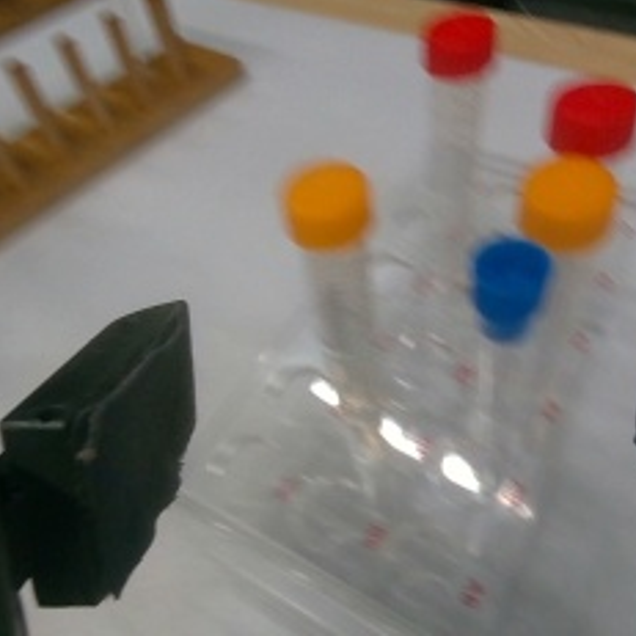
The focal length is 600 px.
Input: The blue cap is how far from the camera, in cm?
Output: 11.8
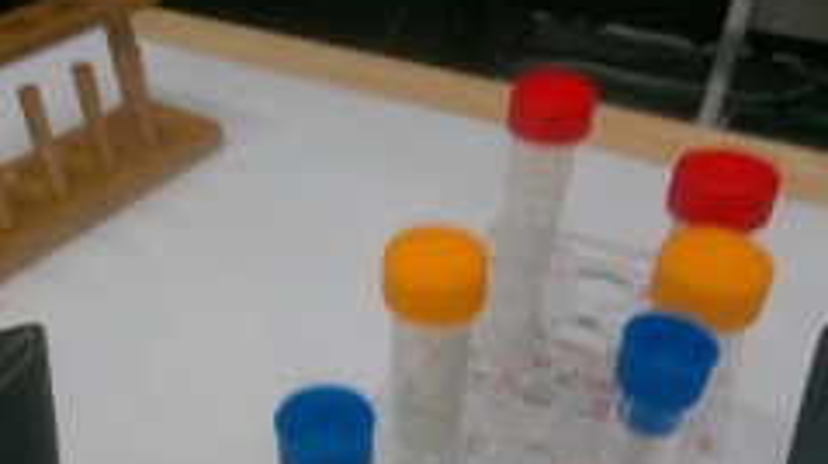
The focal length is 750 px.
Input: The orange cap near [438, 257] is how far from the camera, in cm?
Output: 14.6
